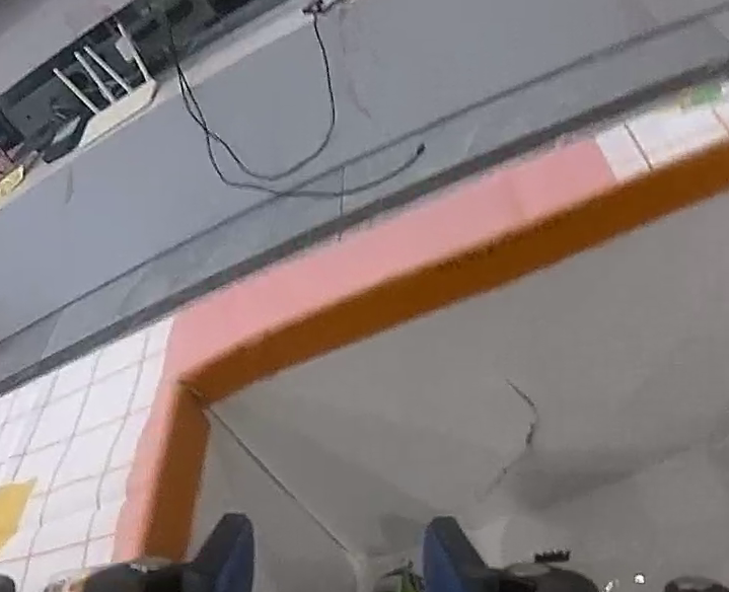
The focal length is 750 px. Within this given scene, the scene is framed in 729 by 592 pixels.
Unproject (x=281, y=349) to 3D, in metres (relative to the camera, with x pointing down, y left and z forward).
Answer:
(0.014, 0.023, 0.205)

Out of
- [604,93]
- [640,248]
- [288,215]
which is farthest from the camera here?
[288,215]

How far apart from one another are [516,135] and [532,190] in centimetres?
92.7

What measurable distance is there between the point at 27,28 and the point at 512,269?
1689mm

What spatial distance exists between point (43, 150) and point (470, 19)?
3.460ft

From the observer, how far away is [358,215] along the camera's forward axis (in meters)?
1.34

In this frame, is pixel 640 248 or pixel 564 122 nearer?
pixel 640 248

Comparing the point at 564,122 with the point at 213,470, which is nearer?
the point at 213,470

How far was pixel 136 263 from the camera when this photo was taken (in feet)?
5.35

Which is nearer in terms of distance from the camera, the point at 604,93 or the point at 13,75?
the point at 604,93

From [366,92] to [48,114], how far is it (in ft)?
2.65

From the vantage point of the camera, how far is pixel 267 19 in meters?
1.47

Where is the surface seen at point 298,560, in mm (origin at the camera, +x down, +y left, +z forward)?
(82, 20, 226)

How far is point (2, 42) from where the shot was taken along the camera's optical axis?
1.56 metres

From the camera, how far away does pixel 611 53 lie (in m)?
1.33

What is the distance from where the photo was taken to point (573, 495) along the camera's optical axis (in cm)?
24.3

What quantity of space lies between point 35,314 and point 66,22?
70.0 cm

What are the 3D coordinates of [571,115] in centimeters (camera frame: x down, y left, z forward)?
(-31.4, -35.5, 124.5)

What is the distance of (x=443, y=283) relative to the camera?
19.3 centimetres

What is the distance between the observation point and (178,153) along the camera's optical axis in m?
1.47

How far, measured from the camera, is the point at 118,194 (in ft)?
4.99

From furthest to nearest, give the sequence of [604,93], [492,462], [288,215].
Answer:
[288,215] → [604,93] → [492,462]

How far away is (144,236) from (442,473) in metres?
1.46
